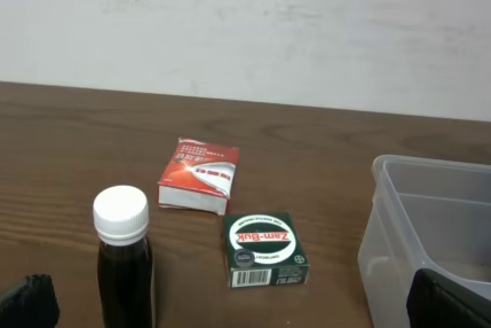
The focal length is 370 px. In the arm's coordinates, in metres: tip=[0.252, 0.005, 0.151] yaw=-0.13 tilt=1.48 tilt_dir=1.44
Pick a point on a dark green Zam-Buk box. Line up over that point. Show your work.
Dark green Zam-Buk box: pixel (264, 254)
Spot straight below the gripper: below the picture
Offset right in the picture ≈ 0.046 m
Offset up in the picture ≈ 0.149 m
Picture right, in the arm's axes = (cos(yaw), sin(yaw)) = (cos(-0.13), sin(-0.13)) = (0.992, -0.130)
Picture up, in the arm's axes = (-sin(yaw), cos(yaw)) = (0.130, 0.992)
Move = offset right × picture right + offset up × picture up = 0.046 × (0.992, -0.130) + 0.149 × (0.130, 0.992) = (0.065, 0.142) m
Goal = tip + move = (0.252, 0.005) + (0.065, 0.142) = (0.317, 0.147) m
Distance to move = √(0.065² + 0.142²) = 0.156 m
Lined up before the move (within 0.02 m)? 0.156 ≥ 0.02, so no
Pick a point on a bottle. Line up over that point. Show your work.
Bottle: pixel (125, 267)
Spot straight below the gripper: below the picture
Offset right in the picture ≈ -0.046 m
Offset up in the picture ≈ 0.082 m
Picture right, in the arm's axes = (cos(yaw), sin(yaw)) = (cos(-0.13), sin(-0.13)) = (0.992, -0.130)
Picture up, in the arm's axes = (-sin(yaw), cos(yaw)) = (0.130, 0.992)
Move = offset right × picture right + offset up × picture up = -0.046 × (0.992, -0.130) + 0.082 × (0.130, 0.992) = (-0.035, 0.087) m
Goal = tip + move = (0.252, 0.005) + (-0.035, 0.087) = (0.217, 0.092) m
Distance to move = √((-0.035)² + 0.087²) = 0.094 m
Lined up before the move (within 0.02 m)? 0.094 ≥ 0.02, so no
